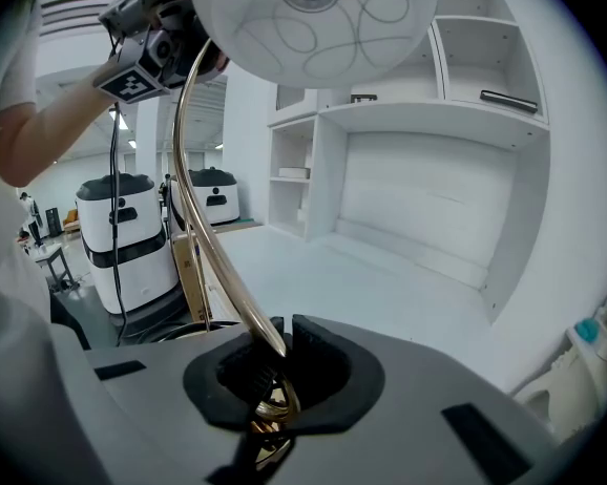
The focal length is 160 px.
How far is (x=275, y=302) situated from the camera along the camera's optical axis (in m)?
0.34

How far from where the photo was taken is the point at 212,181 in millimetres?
1063

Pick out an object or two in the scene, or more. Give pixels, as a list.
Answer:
- curved gold stem (199, 212)
- shade (313, 20)

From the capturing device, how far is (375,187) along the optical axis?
0.66 metres

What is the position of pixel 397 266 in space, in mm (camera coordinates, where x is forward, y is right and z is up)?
(548, 350, -89)

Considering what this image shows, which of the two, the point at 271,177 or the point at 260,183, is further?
the point at 260,183

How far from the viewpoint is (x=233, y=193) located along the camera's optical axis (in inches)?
48.79

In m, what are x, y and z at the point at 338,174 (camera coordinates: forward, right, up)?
(0.695, 0.166, 0.313)

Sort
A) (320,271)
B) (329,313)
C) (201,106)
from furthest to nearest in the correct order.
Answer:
1. (201,106)
2. (320,271)
3. (329,313)

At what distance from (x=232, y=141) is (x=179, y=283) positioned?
1.51 m

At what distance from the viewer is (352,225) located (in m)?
0.76

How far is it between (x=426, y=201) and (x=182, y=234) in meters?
1.27

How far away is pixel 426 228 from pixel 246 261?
696mm

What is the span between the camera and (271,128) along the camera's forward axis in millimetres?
654

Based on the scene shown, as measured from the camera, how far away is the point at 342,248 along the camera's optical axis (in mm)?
650

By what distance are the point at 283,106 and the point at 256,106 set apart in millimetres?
768

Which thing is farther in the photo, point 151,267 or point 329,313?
point 151,267

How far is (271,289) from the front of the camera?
1.250 feet
